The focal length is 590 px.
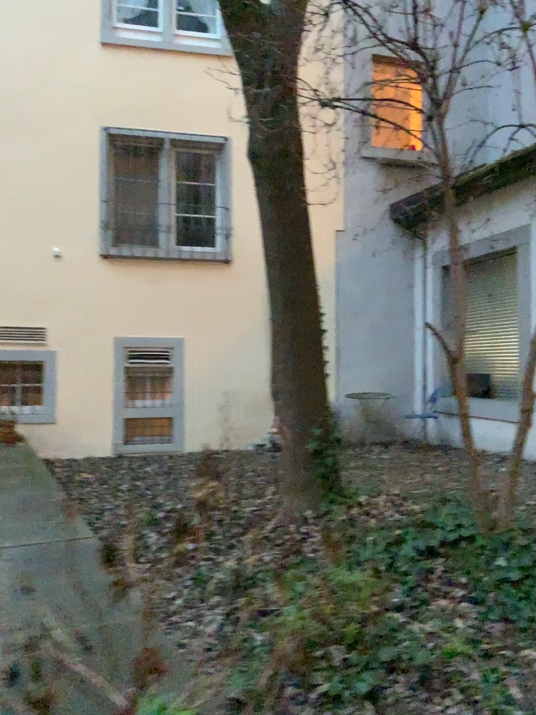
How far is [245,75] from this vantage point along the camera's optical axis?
9.98ft

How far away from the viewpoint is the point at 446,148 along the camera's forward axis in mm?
3521

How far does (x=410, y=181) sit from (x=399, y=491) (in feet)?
6.42

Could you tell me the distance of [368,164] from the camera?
3.65m

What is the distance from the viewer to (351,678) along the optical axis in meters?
2.11

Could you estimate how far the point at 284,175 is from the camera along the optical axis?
360cm

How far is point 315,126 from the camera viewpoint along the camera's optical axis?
353 centimetres

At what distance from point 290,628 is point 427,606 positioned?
68 cm

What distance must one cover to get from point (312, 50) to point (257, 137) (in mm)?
541

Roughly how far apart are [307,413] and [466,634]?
1.61 meters

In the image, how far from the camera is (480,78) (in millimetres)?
2650

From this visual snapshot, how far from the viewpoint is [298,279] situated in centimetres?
371

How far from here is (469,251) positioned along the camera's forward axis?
3.71 m

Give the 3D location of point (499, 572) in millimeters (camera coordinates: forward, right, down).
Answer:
(2721, 1067, 1021)

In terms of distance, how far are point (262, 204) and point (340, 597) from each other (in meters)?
2.32

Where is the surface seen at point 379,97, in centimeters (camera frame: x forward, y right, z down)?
(250, 48, -106)

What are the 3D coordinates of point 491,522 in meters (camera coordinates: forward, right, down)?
(3.08, 1.17, 0.90)

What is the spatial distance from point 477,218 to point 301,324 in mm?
1257
